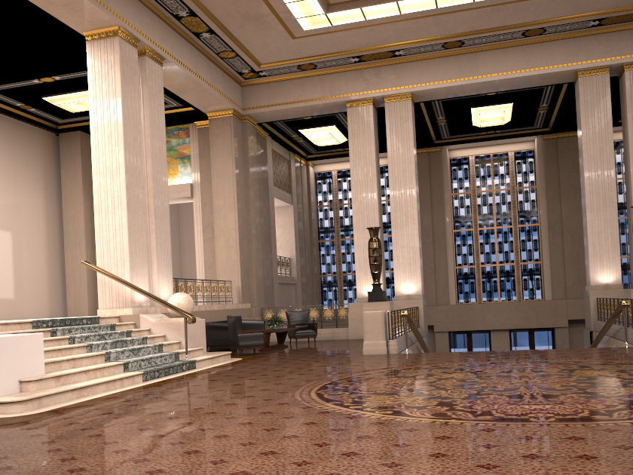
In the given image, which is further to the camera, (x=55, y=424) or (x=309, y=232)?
(x=309, y=232)

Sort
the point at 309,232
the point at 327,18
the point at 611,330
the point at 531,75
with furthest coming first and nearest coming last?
the point at 309,232, the point at 531,75, the point at 327,18, the point at 611,330

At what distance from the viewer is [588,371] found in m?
8.17

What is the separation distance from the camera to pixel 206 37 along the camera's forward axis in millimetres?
15632

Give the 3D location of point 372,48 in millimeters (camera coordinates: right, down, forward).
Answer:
(1394, -4687, 17080)

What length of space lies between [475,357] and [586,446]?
21.7 ft

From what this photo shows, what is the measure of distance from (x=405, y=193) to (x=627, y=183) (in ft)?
17.7

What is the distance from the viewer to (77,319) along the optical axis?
36.0 ft

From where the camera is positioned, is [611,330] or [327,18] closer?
[611,330]

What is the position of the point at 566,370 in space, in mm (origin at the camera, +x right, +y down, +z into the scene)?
(3157, 1683, 8361)

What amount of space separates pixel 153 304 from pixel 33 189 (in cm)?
749

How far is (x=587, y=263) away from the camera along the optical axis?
16.7 metres

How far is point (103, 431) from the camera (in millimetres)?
5523

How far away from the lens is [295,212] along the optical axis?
23.5 meters

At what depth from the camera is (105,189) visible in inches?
493

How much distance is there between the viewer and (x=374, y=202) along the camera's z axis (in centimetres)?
1779

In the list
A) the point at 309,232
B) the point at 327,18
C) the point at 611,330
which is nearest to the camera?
the point at 611,330

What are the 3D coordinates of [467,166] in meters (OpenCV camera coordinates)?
(5.47, -2.55, 24.53)

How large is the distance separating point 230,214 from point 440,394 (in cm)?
1200

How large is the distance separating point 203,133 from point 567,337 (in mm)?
13618

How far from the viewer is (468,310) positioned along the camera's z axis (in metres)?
23.1

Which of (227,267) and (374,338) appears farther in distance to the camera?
(227,267)

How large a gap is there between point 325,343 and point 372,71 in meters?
7.26
